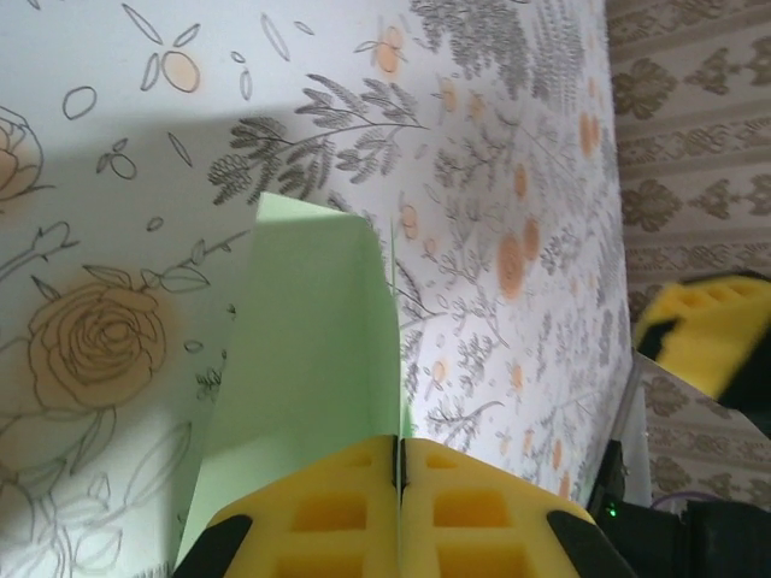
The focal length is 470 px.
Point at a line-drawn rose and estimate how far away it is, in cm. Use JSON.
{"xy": [98, 343], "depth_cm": 9.6}
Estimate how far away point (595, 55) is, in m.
0.455
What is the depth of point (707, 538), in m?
0.361
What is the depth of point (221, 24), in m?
0.119
